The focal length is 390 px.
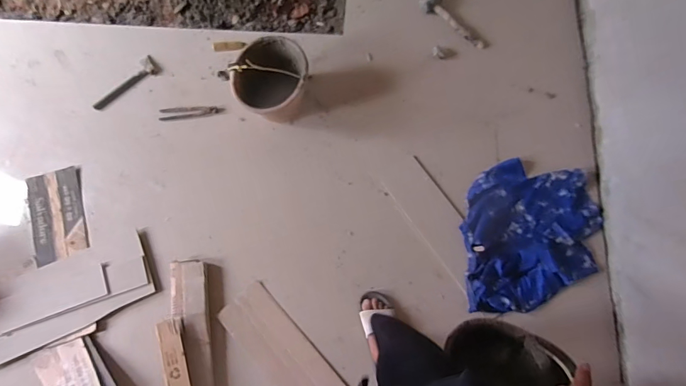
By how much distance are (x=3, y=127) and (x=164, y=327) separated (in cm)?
105.4

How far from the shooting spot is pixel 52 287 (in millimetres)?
1316

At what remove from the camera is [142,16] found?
64.77 inches

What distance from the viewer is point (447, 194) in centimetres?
137.1

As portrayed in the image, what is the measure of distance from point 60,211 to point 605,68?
1.997m

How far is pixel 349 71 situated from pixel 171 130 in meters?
0.713

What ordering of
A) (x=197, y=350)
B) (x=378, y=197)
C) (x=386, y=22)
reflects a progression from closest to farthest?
(x=197, y=350) < (x=378, y=197) < (x=386, y=22)

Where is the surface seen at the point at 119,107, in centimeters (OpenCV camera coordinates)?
(-86.9, -33.0, 151.1)

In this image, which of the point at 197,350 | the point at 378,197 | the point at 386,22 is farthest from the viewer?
the point at 386,22

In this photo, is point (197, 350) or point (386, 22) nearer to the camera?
point (197, 350)

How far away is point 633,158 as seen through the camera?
1230 mm

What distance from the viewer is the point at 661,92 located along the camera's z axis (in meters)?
1.118

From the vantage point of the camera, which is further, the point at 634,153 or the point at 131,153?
the point at 131,153

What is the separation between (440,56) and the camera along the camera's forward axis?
152.0 centimetres

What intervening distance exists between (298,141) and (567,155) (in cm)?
100.4

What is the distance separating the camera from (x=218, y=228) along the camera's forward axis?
137.6 cm

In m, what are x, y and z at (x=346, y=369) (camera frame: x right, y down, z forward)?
(0.012, 0.553, 1.225)

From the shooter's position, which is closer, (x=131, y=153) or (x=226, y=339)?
(x=226, y=339)

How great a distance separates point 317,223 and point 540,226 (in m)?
0.768

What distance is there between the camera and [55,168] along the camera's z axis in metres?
1.450

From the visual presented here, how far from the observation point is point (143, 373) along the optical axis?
4.090 ft

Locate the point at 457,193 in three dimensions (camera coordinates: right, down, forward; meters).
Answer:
(0.402, 0.000, 1.364)

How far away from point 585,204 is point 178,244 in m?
1.429
